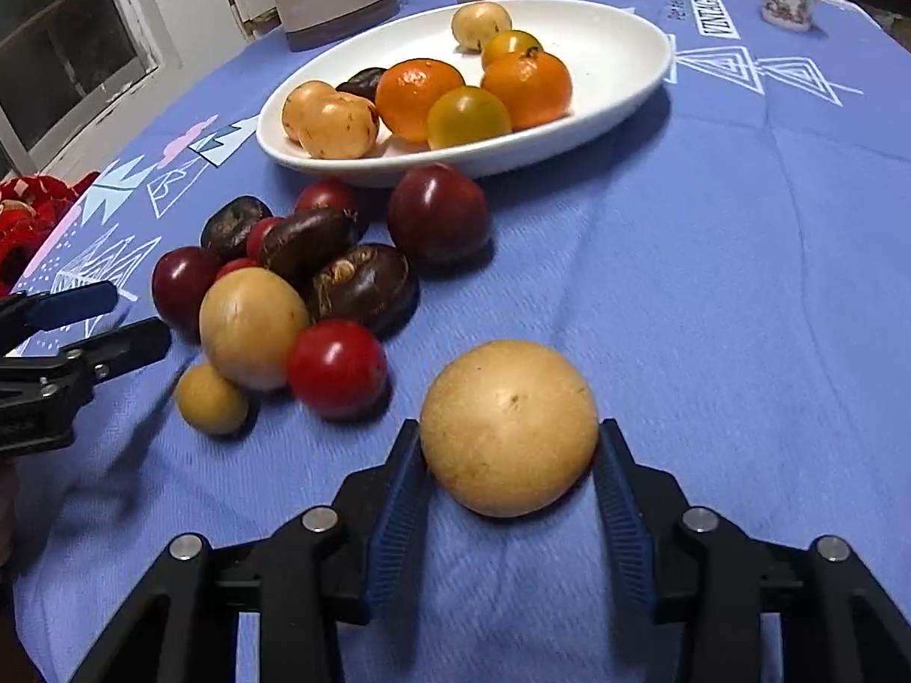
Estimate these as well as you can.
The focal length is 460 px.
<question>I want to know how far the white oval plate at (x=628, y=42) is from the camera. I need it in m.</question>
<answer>Roughly 0.26 m.</answer>
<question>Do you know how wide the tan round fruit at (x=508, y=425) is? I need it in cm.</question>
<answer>Approximately 4 cm.</answer>
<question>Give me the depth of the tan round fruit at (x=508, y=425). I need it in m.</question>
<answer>Roughly 0.10 m from the viewpoint.</answer>
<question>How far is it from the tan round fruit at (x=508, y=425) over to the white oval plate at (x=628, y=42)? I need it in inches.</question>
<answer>I get 11 in.</answer>
